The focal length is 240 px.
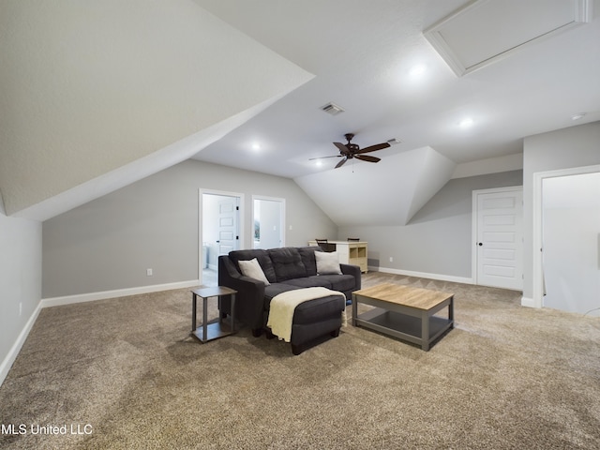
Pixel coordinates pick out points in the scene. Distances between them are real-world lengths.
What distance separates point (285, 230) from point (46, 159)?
5088 millimetres

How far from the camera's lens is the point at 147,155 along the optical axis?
6.37ft

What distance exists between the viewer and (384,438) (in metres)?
1.35

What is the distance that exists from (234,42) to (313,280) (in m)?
2.80

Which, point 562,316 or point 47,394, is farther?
point 562,316

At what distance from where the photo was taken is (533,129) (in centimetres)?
357

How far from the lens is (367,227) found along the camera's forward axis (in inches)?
279

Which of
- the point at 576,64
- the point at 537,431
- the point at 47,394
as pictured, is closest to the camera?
the point at 537,431

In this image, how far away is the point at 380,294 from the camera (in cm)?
289

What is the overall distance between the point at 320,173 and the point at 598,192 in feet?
16.4

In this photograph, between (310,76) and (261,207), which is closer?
(310,76)

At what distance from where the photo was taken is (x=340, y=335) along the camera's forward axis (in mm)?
2689

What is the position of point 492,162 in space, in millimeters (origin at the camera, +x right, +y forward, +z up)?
(3954, 4996, 1280)

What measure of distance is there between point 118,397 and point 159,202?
359 centimetres

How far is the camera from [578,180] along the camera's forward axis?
14.3ft

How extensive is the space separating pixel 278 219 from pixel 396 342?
477cm

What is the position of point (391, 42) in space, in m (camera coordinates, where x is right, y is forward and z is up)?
(0.71, 1.90, 1.42)

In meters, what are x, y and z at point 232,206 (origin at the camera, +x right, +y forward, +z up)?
(-1.62, 5.80, 0.44)

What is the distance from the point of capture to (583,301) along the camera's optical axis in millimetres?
4320

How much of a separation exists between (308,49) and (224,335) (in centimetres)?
282

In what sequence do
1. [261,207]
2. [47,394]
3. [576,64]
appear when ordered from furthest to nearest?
1. [261,207]
2. [576,64]
3. [47,394]

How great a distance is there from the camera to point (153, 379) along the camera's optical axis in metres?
1.87

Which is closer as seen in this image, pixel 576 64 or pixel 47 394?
pixel 47 394
